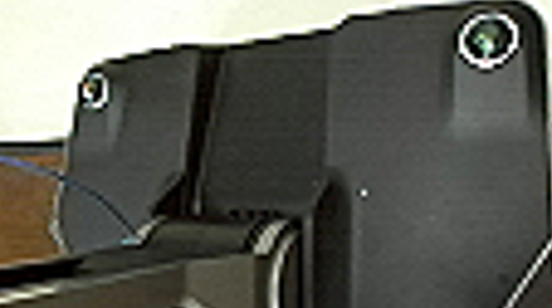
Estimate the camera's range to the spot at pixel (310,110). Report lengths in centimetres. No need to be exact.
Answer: 54
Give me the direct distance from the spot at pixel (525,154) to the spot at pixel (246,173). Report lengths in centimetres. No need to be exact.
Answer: 32
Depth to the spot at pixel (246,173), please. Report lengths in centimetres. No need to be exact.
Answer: 56
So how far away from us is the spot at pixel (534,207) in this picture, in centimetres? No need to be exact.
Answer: 38
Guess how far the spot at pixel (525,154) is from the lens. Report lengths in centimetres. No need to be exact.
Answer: 39
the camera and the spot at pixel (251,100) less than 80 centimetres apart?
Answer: Yes
